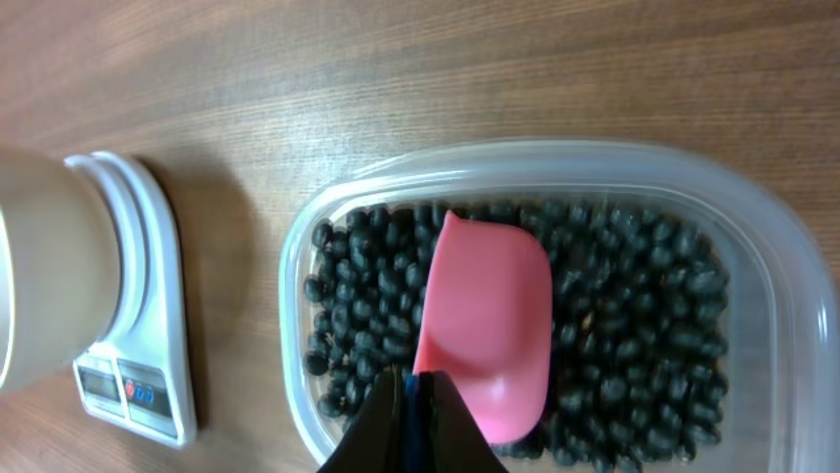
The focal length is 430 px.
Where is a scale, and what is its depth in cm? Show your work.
Location: (133, 367)
Opposite edges: (110, 153), (138, 433)
Size in pixels = √((138 − 110)² + (433 − 153)²) = 281 px
Physical size ≈ 22.0 cm
Depth = focal length × physical size / size in pixels = 430 × 22.0 / 281 = 33.7 cm
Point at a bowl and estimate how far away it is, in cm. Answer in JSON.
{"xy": [780, 431], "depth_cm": 15.1}
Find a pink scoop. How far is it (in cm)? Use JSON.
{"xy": [486, 330], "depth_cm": 12.0}
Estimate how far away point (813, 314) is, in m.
0.14
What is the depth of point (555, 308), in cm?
14.7
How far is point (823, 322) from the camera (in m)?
0.14
